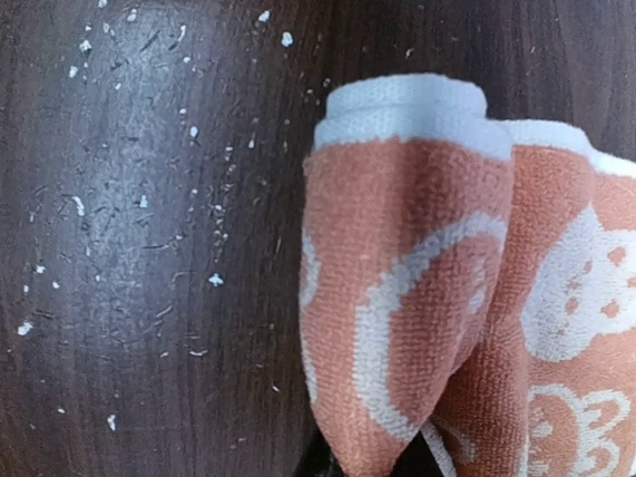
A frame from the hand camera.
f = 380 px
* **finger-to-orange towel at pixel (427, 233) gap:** 62 millimetres
